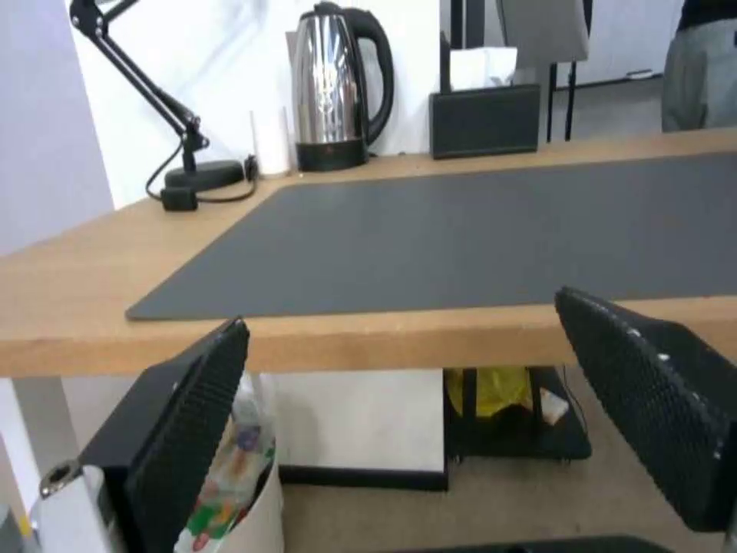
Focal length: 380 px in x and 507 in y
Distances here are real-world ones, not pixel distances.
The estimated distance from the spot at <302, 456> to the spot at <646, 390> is 1123 mm.
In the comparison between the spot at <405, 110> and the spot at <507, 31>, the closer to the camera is the spot at <405, 110>.
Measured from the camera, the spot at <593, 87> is 2522 mm away.
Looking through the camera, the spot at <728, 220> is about 309 mm away.
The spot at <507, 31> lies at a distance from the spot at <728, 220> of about 1796 mm.
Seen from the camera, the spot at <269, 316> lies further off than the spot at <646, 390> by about 162 mm.
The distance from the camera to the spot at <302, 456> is 1110 mm.
